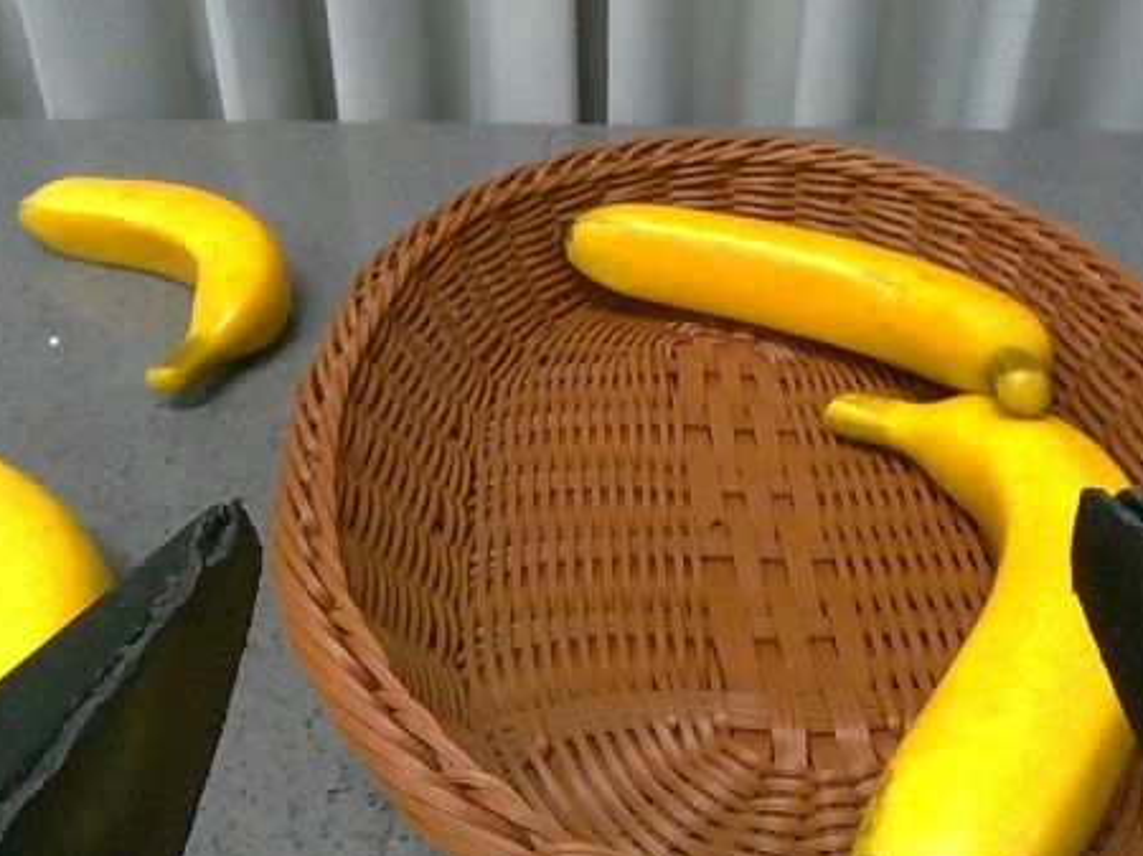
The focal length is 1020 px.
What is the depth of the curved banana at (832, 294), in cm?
36.6
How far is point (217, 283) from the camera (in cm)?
40.6
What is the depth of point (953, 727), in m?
0.21
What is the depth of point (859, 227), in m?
0.41
